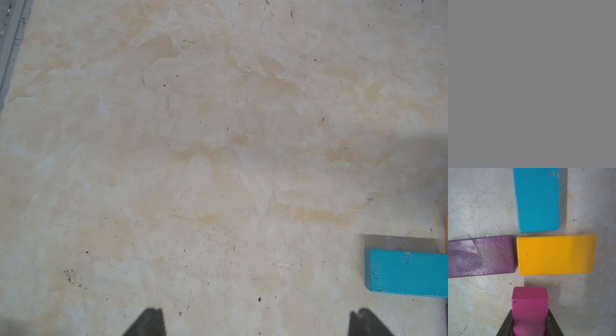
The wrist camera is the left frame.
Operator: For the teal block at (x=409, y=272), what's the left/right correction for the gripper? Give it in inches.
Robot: right by 5 in
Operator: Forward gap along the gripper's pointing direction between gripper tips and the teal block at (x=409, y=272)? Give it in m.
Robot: approximately 0.09 m
